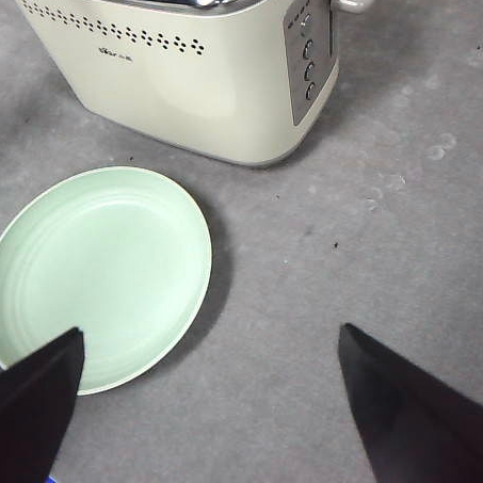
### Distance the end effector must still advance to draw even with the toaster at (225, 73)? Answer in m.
0.239

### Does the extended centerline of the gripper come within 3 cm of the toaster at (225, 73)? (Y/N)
N.

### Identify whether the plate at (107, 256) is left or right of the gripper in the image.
left

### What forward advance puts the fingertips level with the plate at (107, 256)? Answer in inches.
10.9

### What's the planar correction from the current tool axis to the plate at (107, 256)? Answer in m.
left: 0.091 / down: 0.105

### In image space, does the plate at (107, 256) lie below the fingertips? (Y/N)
N.

